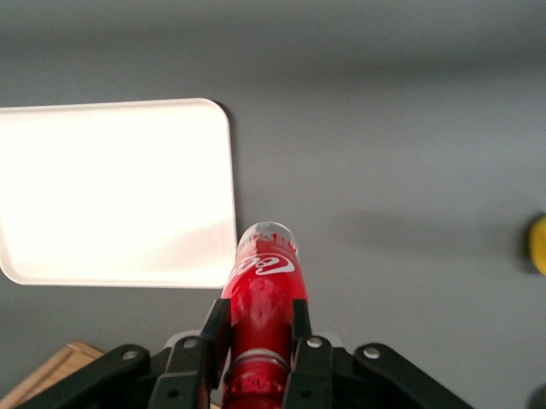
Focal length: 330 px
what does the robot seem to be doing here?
gripping and moving an object

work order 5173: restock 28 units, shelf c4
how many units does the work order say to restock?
it says to restock 28 units.

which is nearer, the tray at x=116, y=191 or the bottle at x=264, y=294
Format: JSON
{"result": "bottle"}

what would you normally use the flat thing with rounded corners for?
it's normally used for holding or carrying things.

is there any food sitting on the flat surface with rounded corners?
no, it's empty

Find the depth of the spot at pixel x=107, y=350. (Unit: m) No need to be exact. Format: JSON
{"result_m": 0.53}

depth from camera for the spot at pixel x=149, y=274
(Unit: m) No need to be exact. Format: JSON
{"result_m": 0.49}

